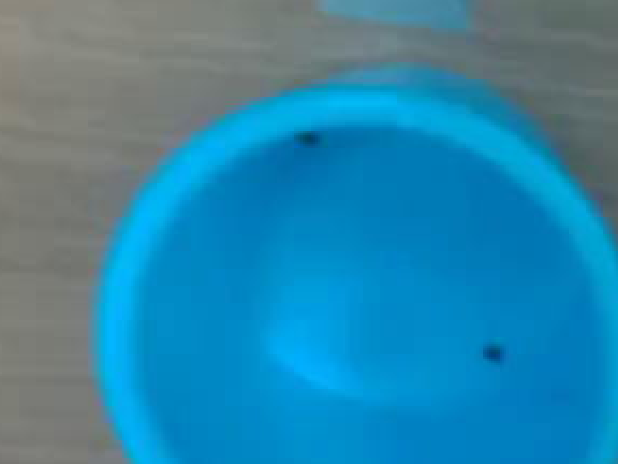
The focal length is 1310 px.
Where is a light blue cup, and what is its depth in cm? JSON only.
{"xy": [374, 334], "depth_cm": 31.0}
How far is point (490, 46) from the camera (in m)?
0.297
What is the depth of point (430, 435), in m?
0.298
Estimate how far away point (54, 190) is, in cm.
30.8
